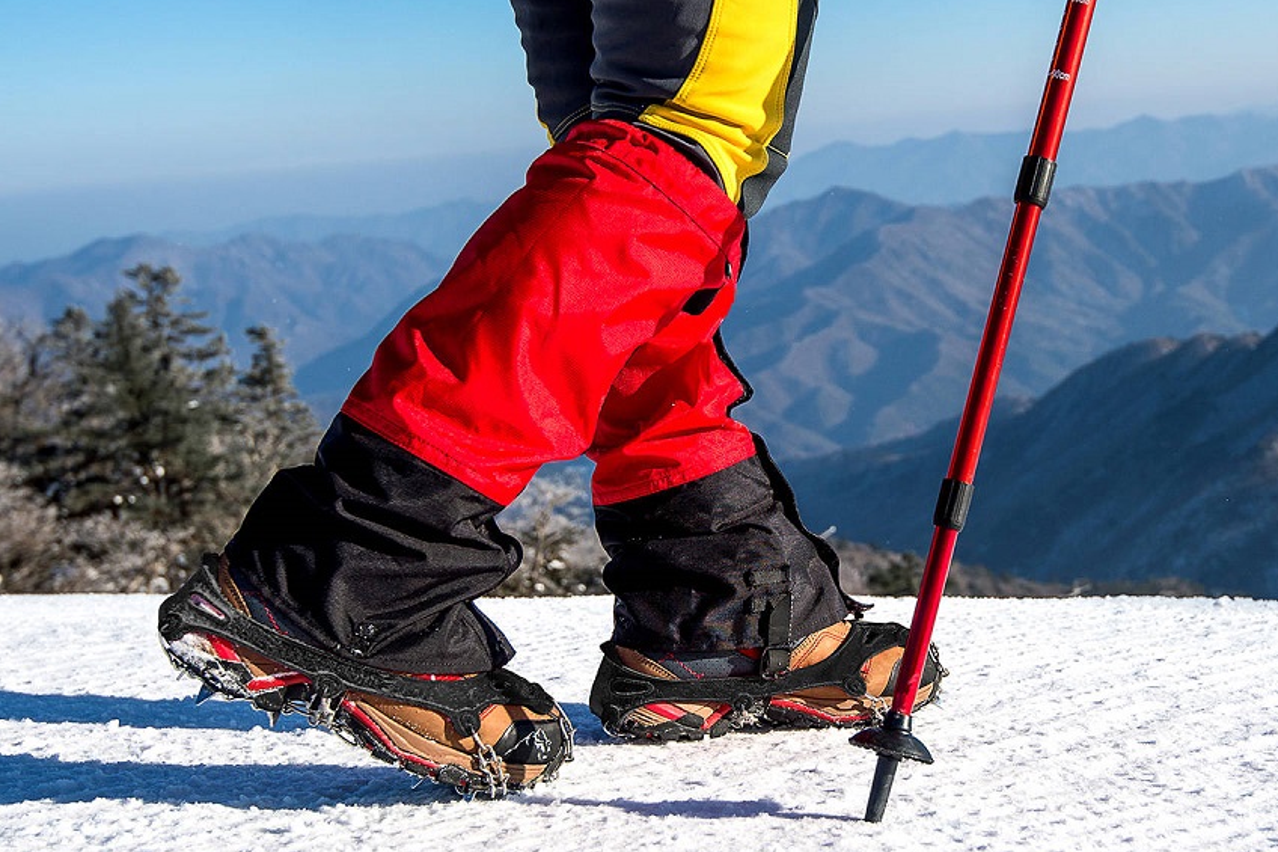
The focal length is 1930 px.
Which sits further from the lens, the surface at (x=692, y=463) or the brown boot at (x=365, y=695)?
the surface at (x=692, y=463)
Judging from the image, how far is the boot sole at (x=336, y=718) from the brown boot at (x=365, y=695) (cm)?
2.3 centimetres
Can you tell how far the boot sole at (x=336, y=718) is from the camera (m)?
1.247 metres
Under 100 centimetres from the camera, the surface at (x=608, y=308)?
no
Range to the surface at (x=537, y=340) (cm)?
120.8 centimetres
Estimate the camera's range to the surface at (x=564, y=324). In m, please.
1.212 metres
